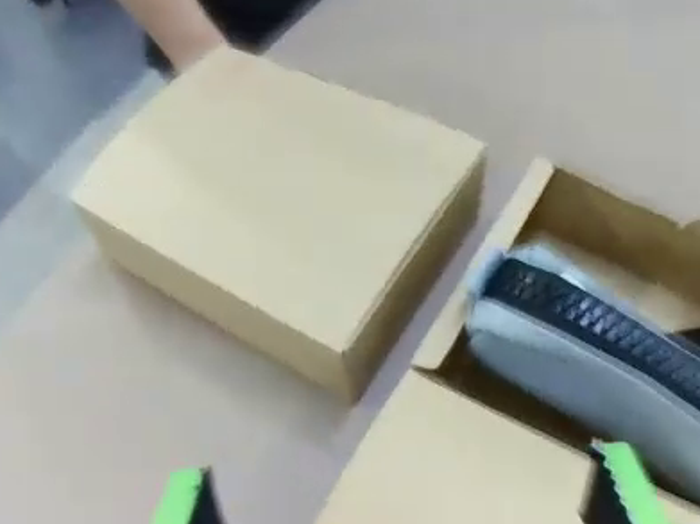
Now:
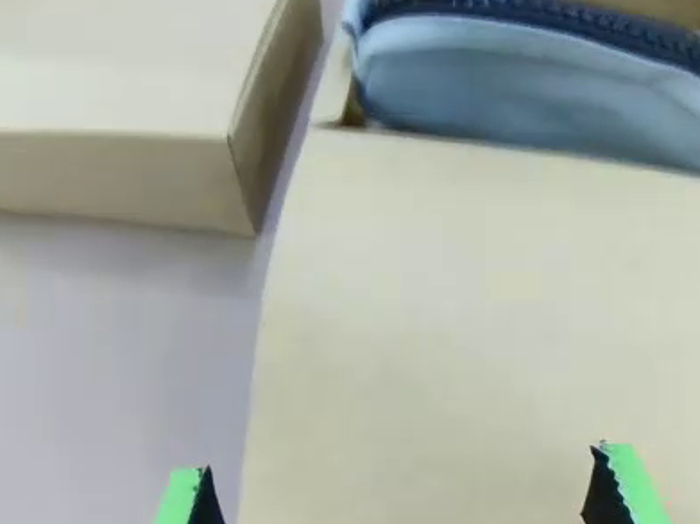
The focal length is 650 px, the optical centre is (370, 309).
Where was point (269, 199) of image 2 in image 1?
[374, 373]
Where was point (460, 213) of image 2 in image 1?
[496, 491]
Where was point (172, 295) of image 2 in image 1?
[269, 428]
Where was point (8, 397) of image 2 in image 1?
[116, 455]
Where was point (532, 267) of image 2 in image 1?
out of view
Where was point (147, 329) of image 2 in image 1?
[241, 449]
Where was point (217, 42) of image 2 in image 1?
[364, 245]
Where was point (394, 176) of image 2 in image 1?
[459, 438]
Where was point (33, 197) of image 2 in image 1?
[182, 296]
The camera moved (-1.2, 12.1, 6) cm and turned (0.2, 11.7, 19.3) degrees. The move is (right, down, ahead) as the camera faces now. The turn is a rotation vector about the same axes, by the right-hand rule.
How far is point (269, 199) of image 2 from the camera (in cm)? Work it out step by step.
Same point in image 1: (374, 373)
Lens distortion: small
Corrected for the turn = (374, 373) rotated by (-0.2, -11.7, -19.3) degrees = (264, 394)
Shift in y = 394 − 199 = 195 px
Pixels from centre = 394 − 309 = 85 px
Depth = (focal length × move down − pixels from centre × move ahead) ÷ shift = (650 × 12.1 − 85 × 6) ÷ 195 = (7865 − 510) ÷ 195 = 7355 ÷ 195 = 37.7 cm
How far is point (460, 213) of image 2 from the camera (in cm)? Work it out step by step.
Same point in image 1: (496, 491)
Lens distortion: small
Corrected for the turn = (496, 491) rotated by (-0.2, -11.7, -19.3) degrees = (416, 460)
Shift in y = 460 − 213 = 247 px
Pixels from centre = 460 − 309 = 151 px
Depth = (focal length × move down − pixels from centre × move ahead) ÷ shift = (650 × 12.1 − 151 × 6) ÷ 247 = (7865 − 906) ÷ 247 = 6959 ÷ 247 = 28.2 cm
